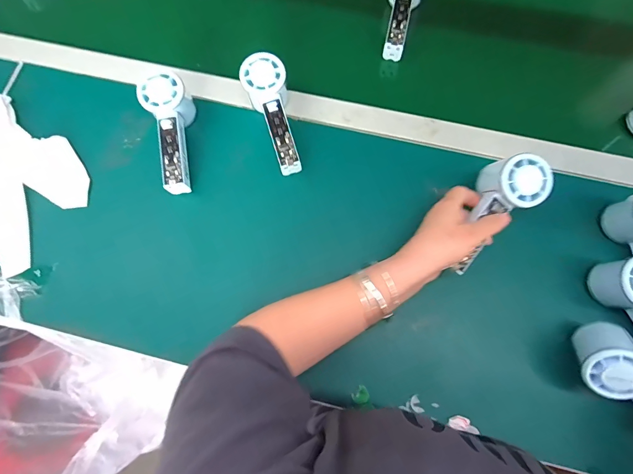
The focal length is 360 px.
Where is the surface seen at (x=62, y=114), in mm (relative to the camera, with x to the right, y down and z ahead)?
(-355, -172, 512)

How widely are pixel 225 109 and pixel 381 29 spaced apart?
267 millimetres

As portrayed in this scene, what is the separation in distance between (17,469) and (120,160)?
1.996 feet

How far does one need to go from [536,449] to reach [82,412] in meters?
0.879

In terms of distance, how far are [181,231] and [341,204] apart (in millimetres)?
237

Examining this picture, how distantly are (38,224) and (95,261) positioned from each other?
0.089m

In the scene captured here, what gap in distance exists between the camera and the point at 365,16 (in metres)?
0.557

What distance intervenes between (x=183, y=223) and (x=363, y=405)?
0.343 metres

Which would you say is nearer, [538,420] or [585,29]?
[538,420]

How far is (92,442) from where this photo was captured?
1.818 ft

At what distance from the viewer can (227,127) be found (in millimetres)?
517

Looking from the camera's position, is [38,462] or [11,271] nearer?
[11,271]

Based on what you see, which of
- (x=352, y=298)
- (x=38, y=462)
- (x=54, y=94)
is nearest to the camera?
(x=352, y=298)

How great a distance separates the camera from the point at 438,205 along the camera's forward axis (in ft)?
1.321

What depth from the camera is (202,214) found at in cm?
52.9

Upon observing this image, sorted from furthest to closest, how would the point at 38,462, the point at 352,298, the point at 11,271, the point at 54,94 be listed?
the point at 38,462 → the point at 54,94 → the point at 11,271 → the point at 352,298

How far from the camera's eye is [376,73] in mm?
557

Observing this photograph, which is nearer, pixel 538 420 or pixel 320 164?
pixel 538 420

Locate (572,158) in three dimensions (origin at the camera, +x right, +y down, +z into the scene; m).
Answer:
(0.347, -0.106, 0.479)

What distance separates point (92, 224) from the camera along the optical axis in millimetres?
484

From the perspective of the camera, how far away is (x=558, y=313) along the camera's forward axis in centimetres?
43.6

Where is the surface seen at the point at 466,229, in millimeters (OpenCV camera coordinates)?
(152, -8, 361)

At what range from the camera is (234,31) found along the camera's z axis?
57.9cm
